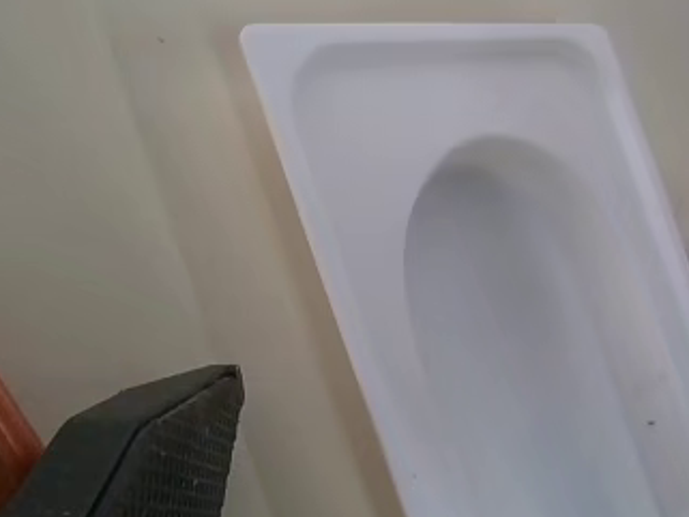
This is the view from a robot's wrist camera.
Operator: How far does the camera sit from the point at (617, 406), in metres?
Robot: 0.146
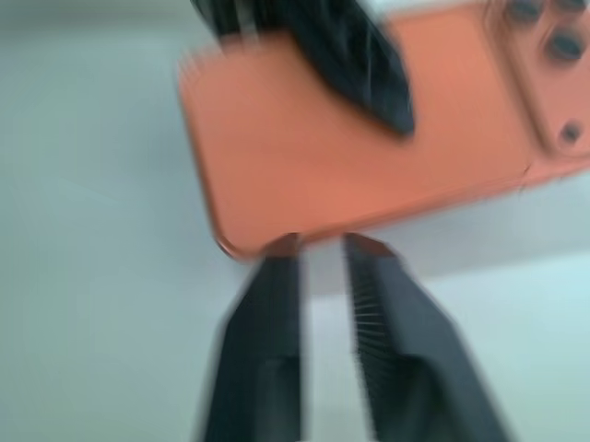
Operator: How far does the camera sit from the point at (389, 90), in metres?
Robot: 0.118
